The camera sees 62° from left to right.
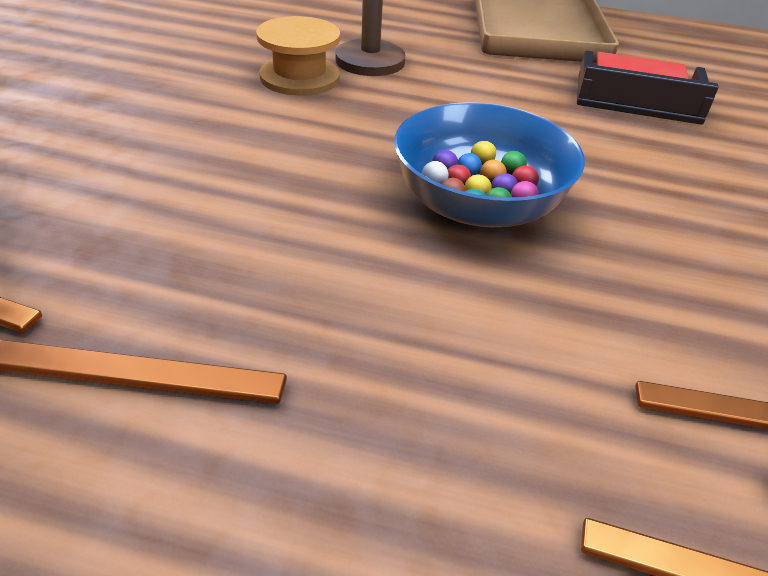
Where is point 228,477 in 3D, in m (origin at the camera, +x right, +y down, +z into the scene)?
(-0.081, 0.099, 0.338)

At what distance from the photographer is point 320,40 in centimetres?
65.1

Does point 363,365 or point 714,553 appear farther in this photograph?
point 363,365

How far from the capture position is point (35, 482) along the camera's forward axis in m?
0.33

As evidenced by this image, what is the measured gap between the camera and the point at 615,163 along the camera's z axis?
60.0 cm

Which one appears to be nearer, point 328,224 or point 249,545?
point 249,545

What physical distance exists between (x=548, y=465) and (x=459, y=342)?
99 mm

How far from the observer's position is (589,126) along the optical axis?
65.2cm

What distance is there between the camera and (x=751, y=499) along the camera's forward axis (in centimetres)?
34.5

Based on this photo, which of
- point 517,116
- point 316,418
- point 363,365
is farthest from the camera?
point 517,116

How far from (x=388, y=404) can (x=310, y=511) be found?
80mm

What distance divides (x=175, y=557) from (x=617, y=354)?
0.29 m

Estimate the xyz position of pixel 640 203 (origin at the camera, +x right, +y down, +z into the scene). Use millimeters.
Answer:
(220, -72, 552)

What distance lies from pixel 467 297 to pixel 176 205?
24.3 cm

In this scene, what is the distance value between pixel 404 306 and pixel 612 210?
219 mm

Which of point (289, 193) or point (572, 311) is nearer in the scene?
point (572, 311)

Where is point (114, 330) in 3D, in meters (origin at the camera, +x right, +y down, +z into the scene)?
(-0.172, 0.027, 0.411)

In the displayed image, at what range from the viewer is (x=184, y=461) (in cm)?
34.3

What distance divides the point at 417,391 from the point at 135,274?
0.710 feet

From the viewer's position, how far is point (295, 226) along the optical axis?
1.646 feet

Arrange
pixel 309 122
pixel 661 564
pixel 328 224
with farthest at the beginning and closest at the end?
pixel 309 122 → pixel 328 224 → pixel 661 564

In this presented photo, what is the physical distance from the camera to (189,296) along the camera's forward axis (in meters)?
0.44

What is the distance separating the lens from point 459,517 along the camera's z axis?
328mm
